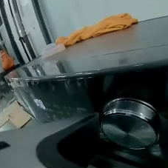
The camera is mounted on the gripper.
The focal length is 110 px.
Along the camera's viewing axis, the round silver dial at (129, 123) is 9.6cm out.
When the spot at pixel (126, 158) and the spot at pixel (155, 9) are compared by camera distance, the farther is the spot at pixel (155, 9).
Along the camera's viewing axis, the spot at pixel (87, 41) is 40.7cm out.
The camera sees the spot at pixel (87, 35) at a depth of 45.2cm.
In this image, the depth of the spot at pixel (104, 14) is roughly 77.9cm.
